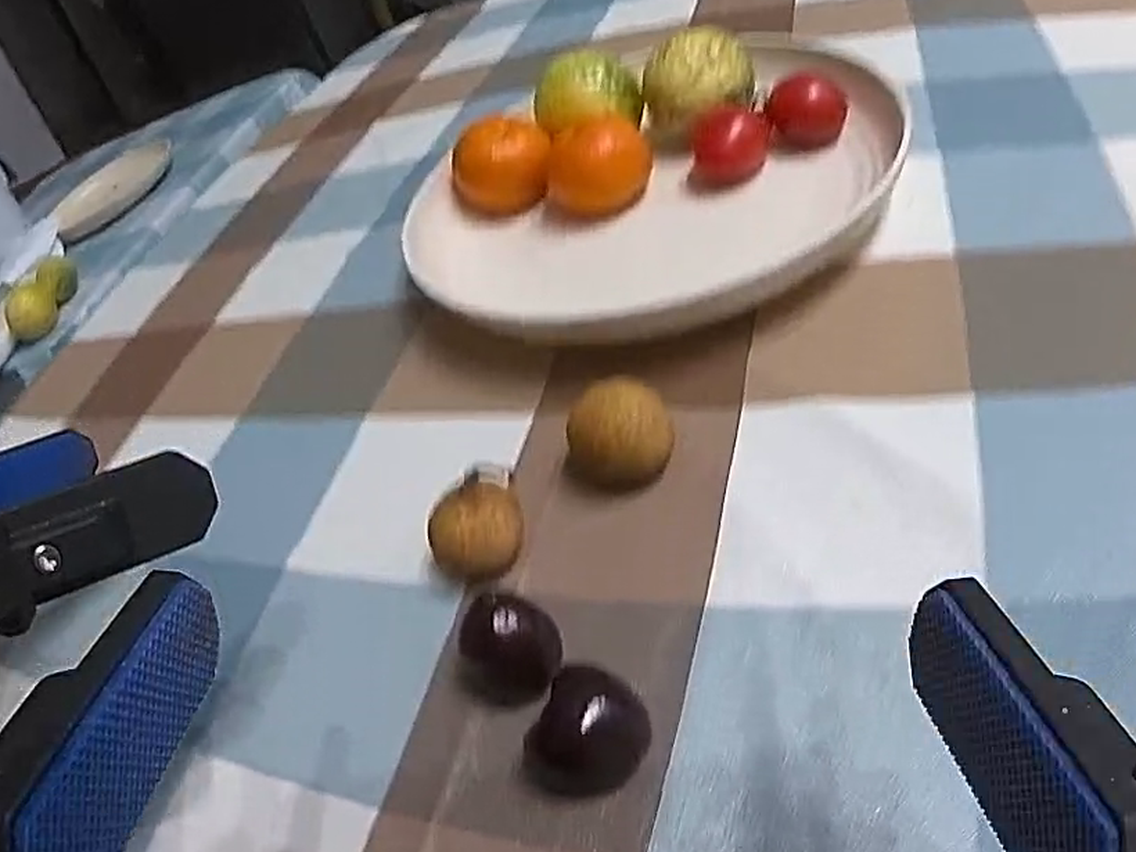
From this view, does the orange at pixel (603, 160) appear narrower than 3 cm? no
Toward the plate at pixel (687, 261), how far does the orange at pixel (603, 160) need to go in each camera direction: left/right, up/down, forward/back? right by 2.9 cm, down by 4.2 cm, back by 2.3 cm
